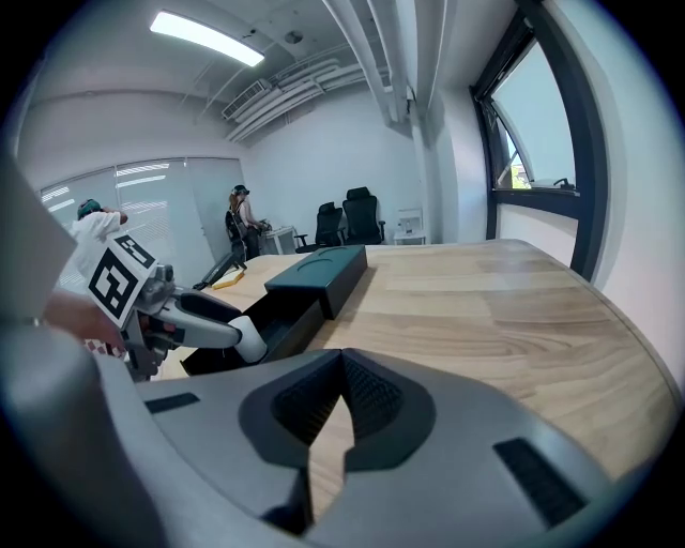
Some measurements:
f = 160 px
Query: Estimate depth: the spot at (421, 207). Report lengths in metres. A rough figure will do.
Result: 2.1m from the camera.
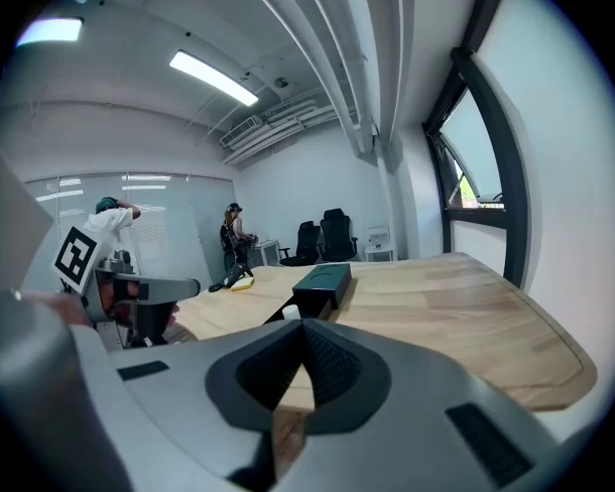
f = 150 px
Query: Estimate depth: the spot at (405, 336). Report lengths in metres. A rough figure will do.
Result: 0.3m from the camera.
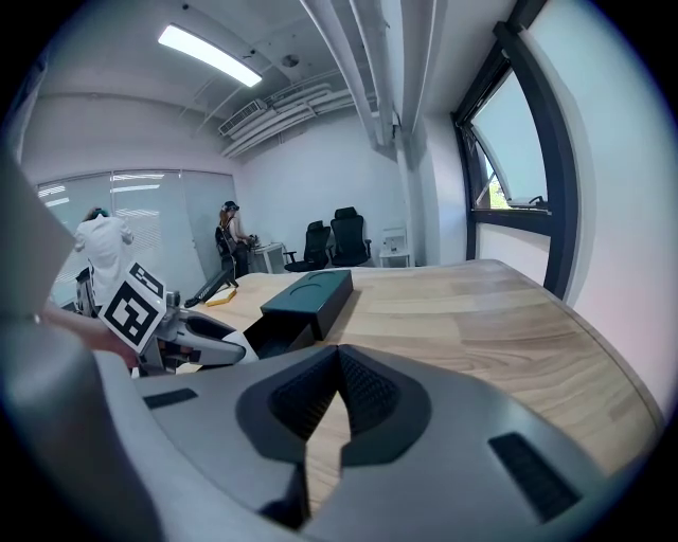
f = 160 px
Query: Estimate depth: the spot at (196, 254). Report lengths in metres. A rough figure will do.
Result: 2.1m from the camera.
